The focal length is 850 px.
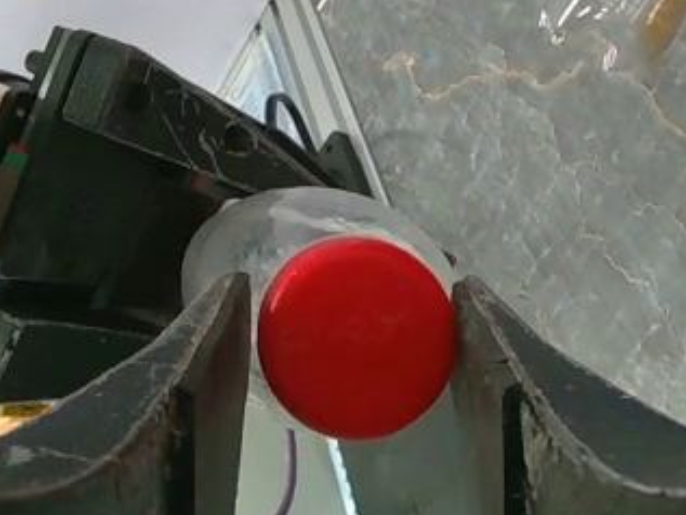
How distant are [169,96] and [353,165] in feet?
1.292

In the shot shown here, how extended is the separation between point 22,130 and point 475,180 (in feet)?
1.068

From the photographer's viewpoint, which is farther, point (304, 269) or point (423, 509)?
point (423, 509)

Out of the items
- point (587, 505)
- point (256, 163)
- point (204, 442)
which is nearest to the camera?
point (587, 505)

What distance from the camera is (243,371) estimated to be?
5.57 inches

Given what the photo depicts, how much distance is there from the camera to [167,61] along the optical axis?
2.589 feet

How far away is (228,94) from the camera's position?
0.812m

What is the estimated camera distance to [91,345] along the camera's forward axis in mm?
209

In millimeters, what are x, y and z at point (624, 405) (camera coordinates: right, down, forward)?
(30, 16, 90)

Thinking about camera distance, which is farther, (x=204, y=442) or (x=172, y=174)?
(x=172, y=174)

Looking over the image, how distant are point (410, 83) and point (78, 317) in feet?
1.270

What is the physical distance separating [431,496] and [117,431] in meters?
0.416

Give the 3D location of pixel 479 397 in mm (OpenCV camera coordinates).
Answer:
(19, 19, 117)

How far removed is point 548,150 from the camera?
441 mm

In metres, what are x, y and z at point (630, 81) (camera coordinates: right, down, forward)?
(0.139, -0.085, 0.400)

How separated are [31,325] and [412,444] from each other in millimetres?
334

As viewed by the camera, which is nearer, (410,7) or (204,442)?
(204,442)

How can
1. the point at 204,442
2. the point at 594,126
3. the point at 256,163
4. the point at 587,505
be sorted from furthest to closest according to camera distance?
the point at 594,126
the point at 256,163
the point at 204,442
the point at 587,505

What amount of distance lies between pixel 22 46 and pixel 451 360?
2.305 feet

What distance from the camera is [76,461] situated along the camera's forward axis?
7.5 cm

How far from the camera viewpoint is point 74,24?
2.404 feet

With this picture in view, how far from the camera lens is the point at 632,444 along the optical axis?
0.254 feet

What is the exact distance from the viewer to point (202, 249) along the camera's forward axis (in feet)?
0.707
